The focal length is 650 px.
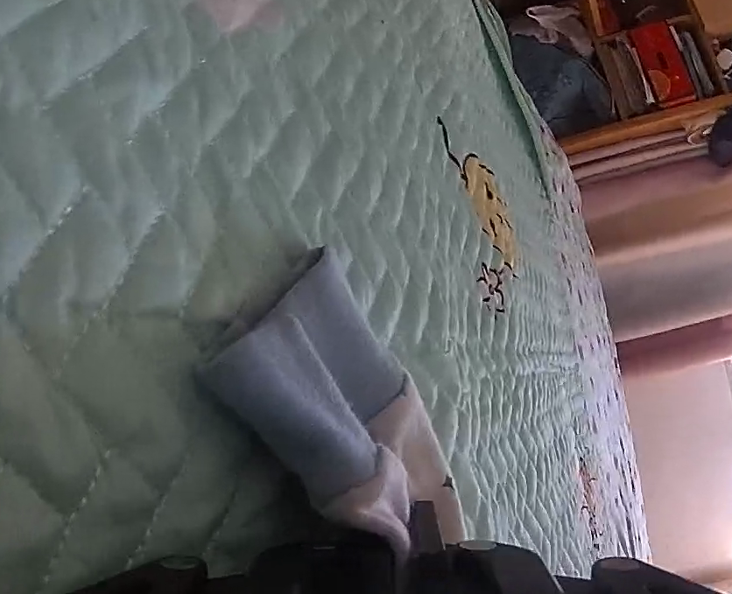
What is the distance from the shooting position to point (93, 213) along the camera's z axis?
0.100 m

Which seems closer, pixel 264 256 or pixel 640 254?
pixel 264 256

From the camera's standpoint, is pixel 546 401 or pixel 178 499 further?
pixel 546 401

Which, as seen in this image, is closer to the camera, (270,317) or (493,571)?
(493,571)

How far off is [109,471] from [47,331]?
22 millimetres

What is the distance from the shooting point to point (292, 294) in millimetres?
145

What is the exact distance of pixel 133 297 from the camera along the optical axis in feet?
0.342

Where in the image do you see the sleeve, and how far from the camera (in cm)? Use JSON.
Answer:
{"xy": [366, 458], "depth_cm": 12.3}

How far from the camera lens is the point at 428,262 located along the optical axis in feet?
0.838

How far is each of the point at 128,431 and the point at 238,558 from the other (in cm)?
3.2

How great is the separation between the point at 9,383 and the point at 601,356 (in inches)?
42.65

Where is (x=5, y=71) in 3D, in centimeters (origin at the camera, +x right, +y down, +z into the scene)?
(-5.6, -3.6, 8.7)

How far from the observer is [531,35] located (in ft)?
6.279

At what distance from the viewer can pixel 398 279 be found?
223mm

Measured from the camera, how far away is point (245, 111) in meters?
0.156

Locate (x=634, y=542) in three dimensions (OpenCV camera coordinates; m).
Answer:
(0.451, 0.408, 0.980)

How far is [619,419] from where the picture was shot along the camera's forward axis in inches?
43.16
